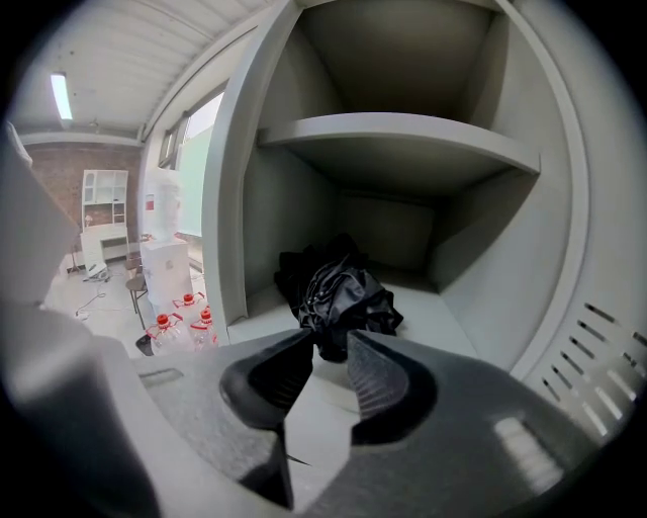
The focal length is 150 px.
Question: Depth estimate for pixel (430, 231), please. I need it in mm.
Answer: 398mm

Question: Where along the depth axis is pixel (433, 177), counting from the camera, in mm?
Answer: 195mm

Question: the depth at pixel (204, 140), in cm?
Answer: 120.8cm

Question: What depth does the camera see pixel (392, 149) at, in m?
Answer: 0.138m

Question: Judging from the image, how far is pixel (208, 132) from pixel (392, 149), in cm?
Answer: 212.9cm

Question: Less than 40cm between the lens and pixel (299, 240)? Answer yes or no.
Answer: yes

